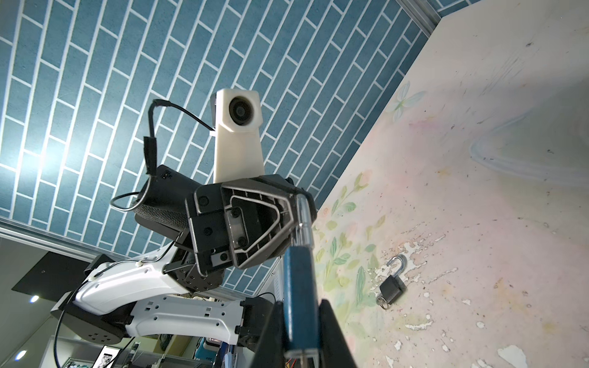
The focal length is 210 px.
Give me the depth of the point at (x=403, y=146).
17.7 in
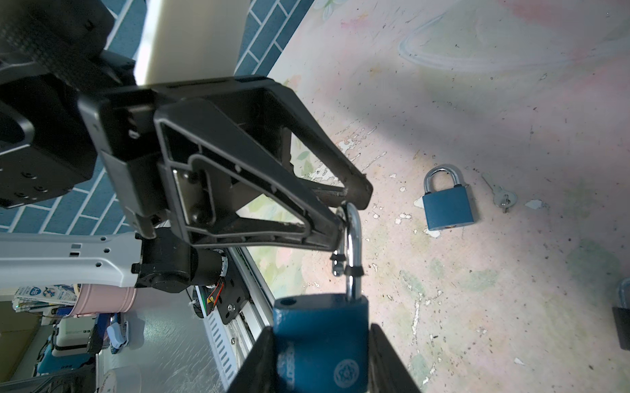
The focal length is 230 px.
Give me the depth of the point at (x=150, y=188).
3.9 in
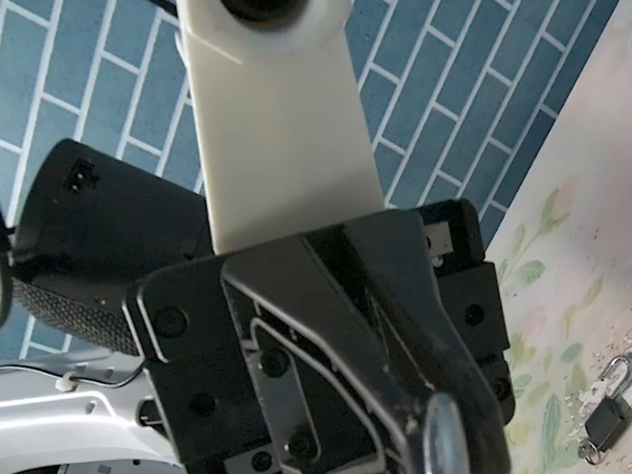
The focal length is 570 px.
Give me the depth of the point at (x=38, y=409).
12.7 in
